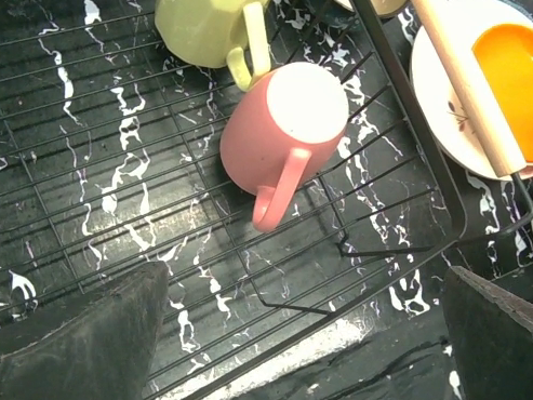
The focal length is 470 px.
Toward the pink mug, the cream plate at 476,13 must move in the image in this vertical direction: down.
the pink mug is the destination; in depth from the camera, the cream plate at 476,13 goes closer
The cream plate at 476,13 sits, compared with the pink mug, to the right in the photo.
